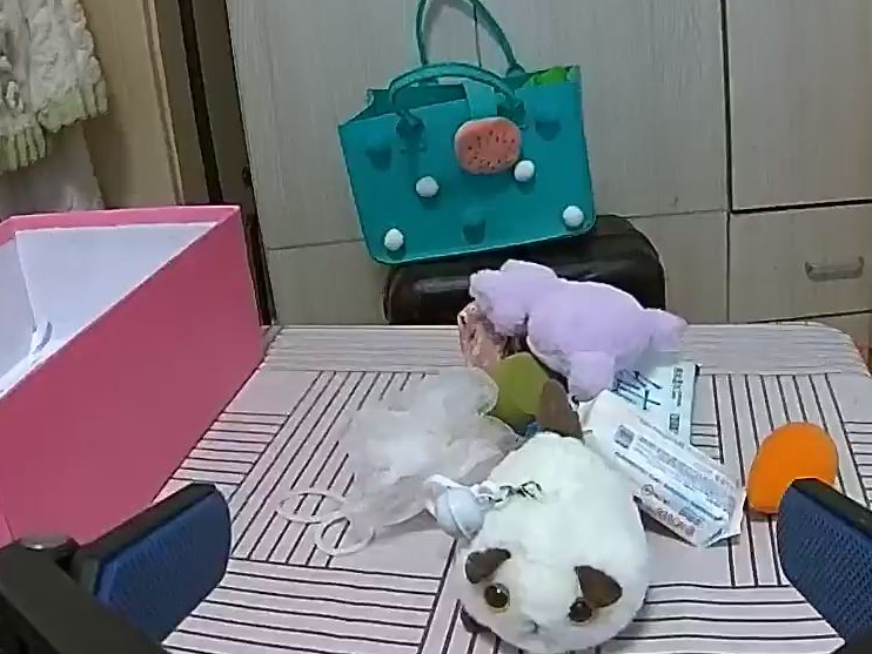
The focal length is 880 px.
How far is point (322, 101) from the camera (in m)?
1.21
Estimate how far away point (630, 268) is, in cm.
109.5
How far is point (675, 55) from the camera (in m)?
1.20
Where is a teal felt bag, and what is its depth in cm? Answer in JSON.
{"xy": [458, 156], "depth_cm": 103.9}
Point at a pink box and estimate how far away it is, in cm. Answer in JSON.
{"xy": [41, 373], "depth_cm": 34.3}
